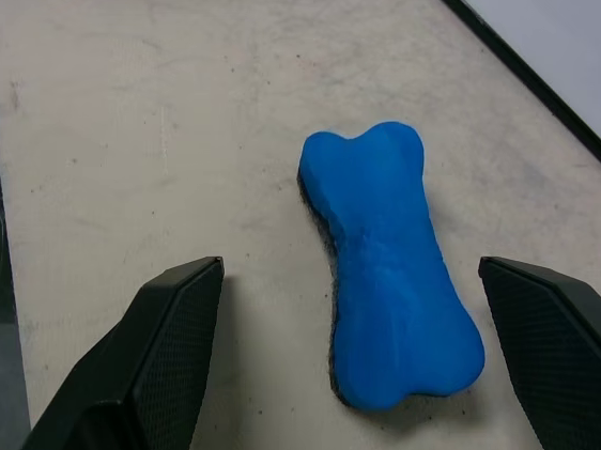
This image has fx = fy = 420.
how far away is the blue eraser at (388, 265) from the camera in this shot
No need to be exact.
4 in
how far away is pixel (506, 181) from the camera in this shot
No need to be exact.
6 in
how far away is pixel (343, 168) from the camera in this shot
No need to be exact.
5 in
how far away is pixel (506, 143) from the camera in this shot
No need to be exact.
6 in
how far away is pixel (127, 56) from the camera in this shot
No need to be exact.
6 in
